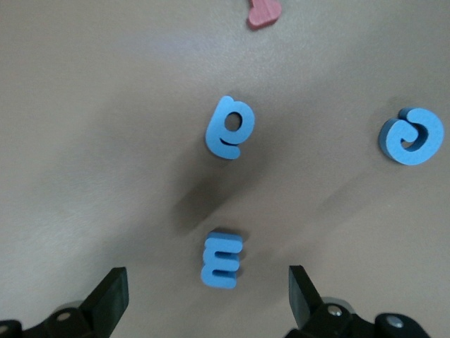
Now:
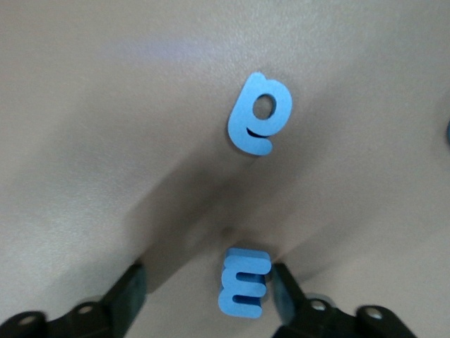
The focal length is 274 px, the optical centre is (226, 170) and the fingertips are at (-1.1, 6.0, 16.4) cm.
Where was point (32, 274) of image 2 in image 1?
[52, 254]
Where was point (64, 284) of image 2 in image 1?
[77, 262]
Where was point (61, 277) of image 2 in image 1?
[75, 256]
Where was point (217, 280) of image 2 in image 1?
[200, 258]
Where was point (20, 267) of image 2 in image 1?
[42, 248]
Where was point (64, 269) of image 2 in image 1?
[77, 250]
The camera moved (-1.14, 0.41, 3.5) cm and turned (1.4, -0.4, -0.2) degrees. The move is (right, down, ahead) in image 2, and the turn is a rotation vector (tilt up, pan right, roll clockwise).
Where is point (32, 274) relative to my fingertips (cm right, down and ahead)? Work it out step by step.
Same point in image 1: (52, 254)
Lens distortion: small
With the camera's turn undone = (52, 254) rotated by (-1.4, 0.4, 0.2) degrees = (53, 260)
Disparity in x = 53 - 32 = 21 px
Pixels from centre = 53 - 226 = -173 px
Depth = (focal length · move right - pixels from centre · move ahead) / disparity = (274 · (-1.14) - (-173) · 3.5) / 21 = (-312.36 - (-605.5)) / 21 = 293.14 / 21 = 14.0 cm
Right of the camera = (x - centre x) · depth / focal length = (32 - 226) · 14.0 / 274 = -9.9 cm
Down from the camera = (y - centre y) · depth / focal length = (274 - 170) · 14.0 / 274 = 5.3 cm
From the fingertips = (right, down, depth) - fingertips = (-9.9, 5.3, 14.0) - (-1.1, 6.0, 16.4) = (-8.8, -0.7, -2.4) cm
Between the fingers? no
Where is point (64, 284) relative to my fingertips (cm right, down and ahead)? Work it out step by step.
Same point in image 1: (77, 262)
Lens distortion: small
With the camera's turn undone = (77, 262) rotated by (-1.4, 0.4, 0.2) degrees = (78, 269)
Disparity in y = 269 - 284 = -15 px
Pixels from centre = 269 - 170 = 99 px
Depth = (focal length · move down - pixels from centre · move ahead) / disparity = (274 · 0.41 - 99 · 3.5) / (-15) = (112.34 - 346.5) / (-15) = -234.16 / (-15) = 15.6 cm
Right of the camera ≈ -9.4 cm
Down from the camera ≈ 6.6 cm
From the fingertips = (right, down, depth) - fingertips = (-9.4, 6.6, 15.6) - (-1.1, 6.0, 16.4) = (-8.3, 0.6, -0.8) cm
Between the fingers? no
